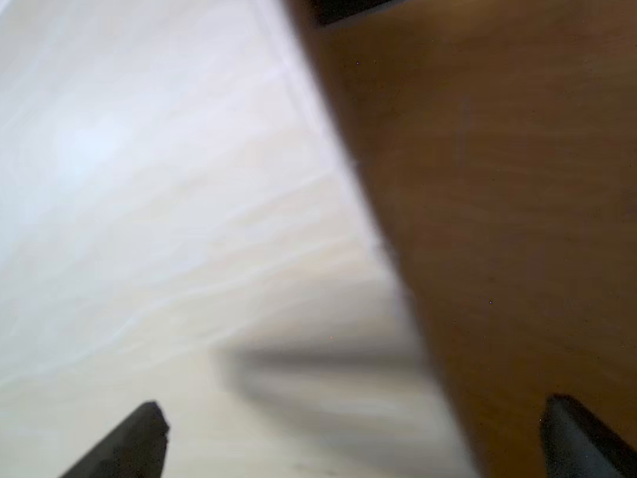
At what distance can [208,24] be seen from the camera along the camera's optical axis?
0.070 meters

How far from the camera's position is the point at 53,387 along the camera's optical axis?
6.67 inches

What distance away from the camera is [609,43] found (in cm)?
22.3

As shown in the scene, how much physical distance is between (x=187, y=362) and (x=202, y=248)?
1.69 inches

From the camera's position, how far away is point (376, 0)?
434 mm

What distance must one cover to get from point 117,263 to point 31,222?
34 millimetres

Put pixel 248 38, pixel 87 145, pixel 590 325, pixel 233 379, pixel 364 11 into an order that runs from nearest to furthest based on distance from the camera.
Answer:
pixel 248 38
pixel 87 145
pixel 233 379
pixel 590 325
pixel 364 11

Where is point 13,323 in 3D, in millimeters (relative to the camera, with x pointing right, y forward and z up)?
(-116, 162, -29)

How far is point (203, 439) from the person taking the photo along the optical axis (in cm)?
14.3

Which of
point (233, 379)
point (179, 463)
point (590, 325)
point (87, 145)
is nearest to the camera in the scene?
point (87, 145)

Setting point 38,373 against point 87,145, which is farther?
point 38,373

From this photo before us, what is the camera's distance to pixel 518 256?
228mm

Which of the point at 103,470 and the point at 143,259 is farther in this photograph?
the point at 143,259

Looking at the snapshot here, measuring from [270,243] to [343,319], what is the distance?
2.3 centimetres

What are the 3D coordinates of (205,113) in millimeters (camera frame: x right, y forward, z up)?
(-23, 80, 24)

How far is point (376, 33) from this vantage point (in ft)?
1.396

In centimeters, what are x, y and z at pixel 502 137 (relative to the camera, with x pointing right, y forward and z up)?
(12.7, 26.0, 6.6)

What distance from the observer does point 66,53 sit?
0.297 ft

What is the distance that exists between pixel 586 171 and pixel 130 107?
230mm

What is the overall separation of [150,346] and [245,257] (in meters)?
0.055

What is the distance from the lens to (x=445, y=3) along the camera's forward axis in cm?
35.3

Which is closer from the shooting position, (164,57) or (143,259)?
(164,57)

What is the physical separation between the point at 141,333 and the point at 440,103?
279 mm
